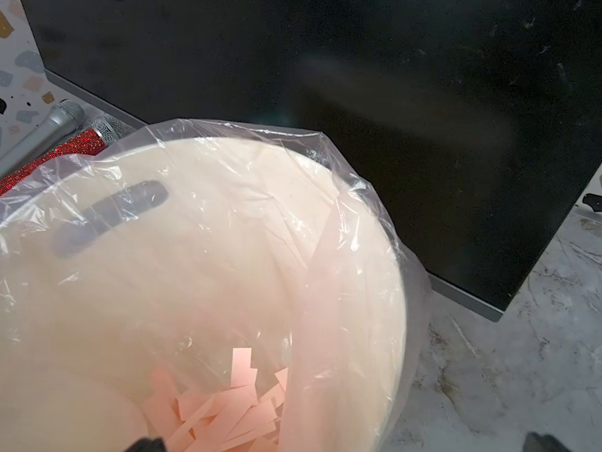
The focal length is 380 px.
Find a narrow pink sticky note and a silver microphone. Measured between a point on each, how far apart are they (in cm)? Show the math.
Narrow pink sticky note: pixel (158, 412), depth ~ 33.6 cm
Silver microphone: pixel (64, 119), depth ~ 69.0 cm
Offset in the image plane ~ 49.4 cm
Depth offset = 69.0 - 33.6 = 35.4 cm
Straight-line distance = sqrt(offset in the image plane**2 + depth offset**2) = sqrt(49.4**2 + 35.4**2) = 60.8 cm
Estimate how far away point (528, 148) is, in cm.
23.9
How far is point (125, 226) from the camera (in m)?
0.292
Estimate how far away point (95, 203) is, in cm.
26.9
